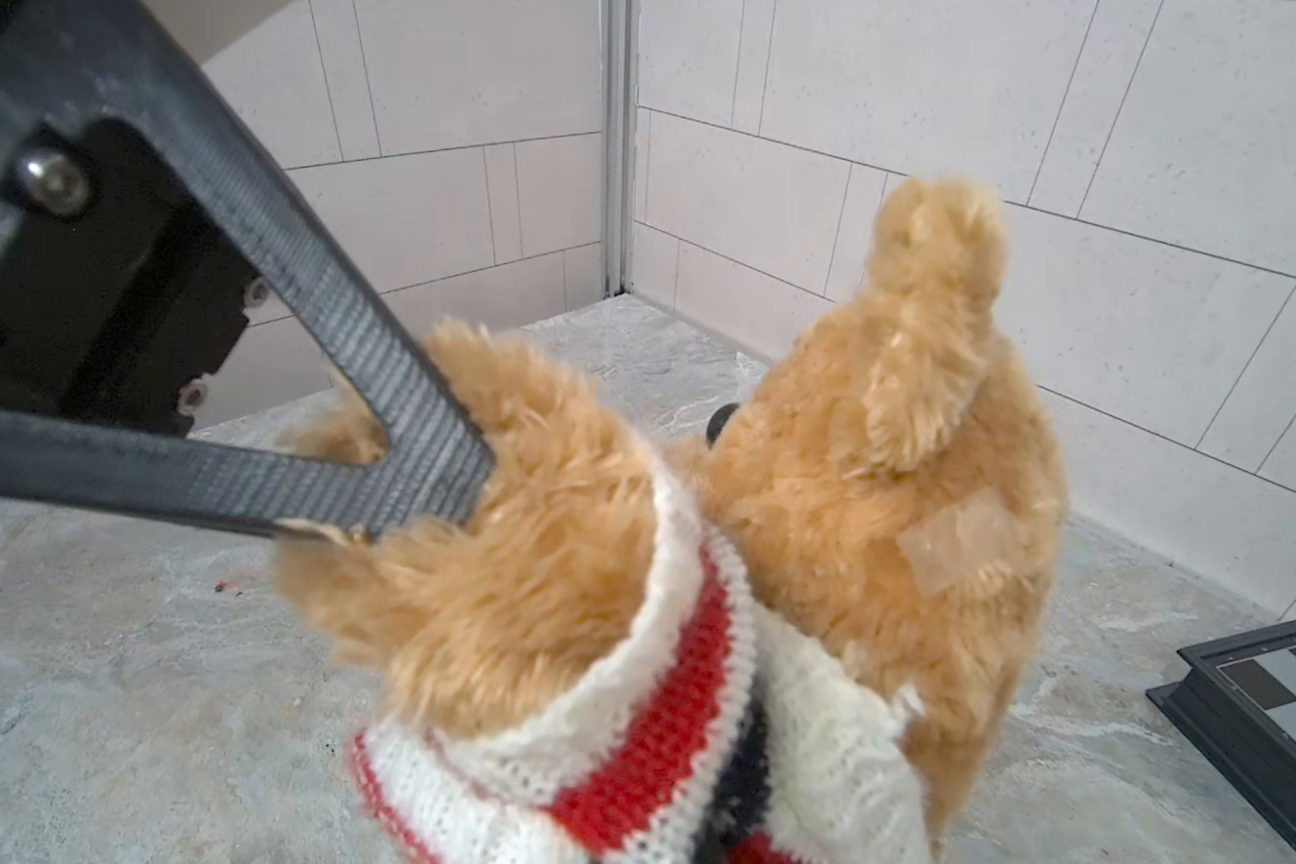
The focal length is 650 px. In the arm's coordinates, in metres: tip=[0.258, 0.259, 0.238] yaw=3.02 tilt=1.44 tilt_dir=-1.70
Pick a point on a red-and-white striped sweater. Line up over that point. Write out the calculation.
Red-and-white striped sweater: pixel (641, 765)
Going straight down, the gripper lands at: (644, 858)
Gap right in the image ≈ -0.002 m
Gap up in the image ≈ -0.002 m
Image right, in the arm's axes = (cos(yaw), sin(yaw)) = (cos(3.02), sin(3.02)) = (-0.993, 0.121)
Image up, in the arm's axes = (-sin(yaw), cos(yaw)) = (-0.121, -0.993)
Move = gap right · image right + gap up · image up = -0.002 · (-0.993, 0.121) + (-0.002) · (-0.121, -0.993) = (0.002, 0.002) m
New position = tip + move = (0.258, 0.259) + (0.002, 0.002) = (0.260, 0.261) m
Distance to move = √(0.002² + 0.002²) = 0.003 m
Already lined up (within 0.02 m)? 0.003 < 0.02, so yes
